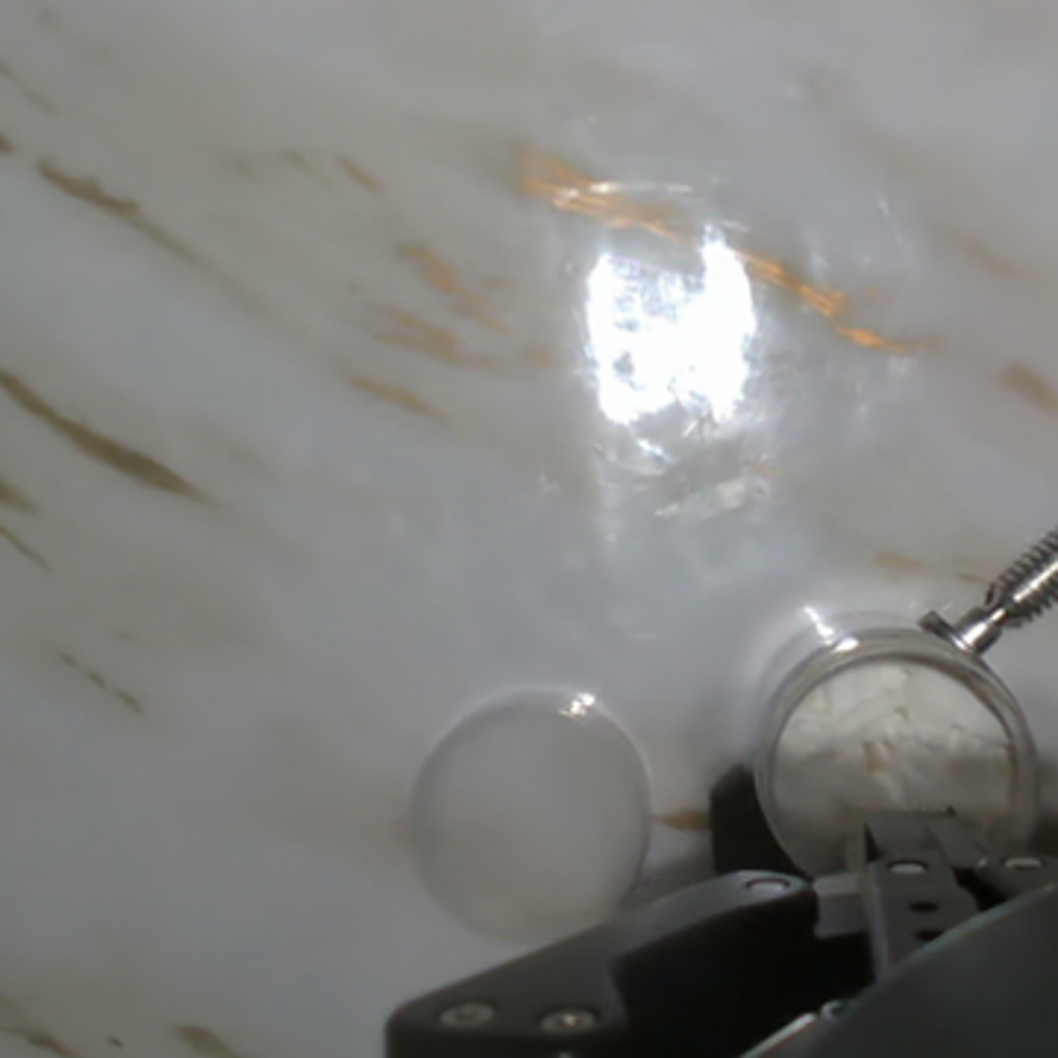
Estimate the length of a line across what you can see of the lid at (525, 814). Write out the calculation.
Actual size ≈ 6.7 cm
Endpoints: (413, 837), (646, 790)
Size in the image = √((646 - 413)² + (837 - 790)²) = 238 px
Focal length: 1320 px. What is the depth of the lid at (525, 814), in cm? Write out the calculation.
Distance = focal length · actual size / size in the image = 1320 · 6.7 / 238 = 37.2 cm
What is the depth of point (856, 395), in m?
0.375
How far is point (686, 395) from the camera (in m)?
0.375
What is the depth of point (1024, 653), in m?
0.374
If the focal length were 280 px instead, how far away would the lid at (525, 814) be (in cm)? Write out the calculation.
Distance = focal length · actual size / size in the image = 280 · 6.7 / 238 = 7.9 cm
